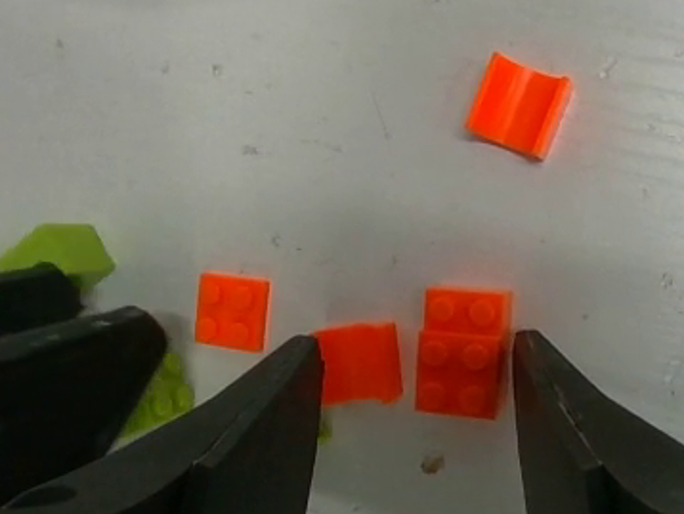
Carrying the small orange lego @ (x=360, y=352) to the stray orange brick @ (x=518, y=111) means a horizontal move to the right in the frame.
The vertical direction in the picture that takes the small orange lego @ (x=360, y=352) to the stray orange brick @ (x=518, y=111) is up.
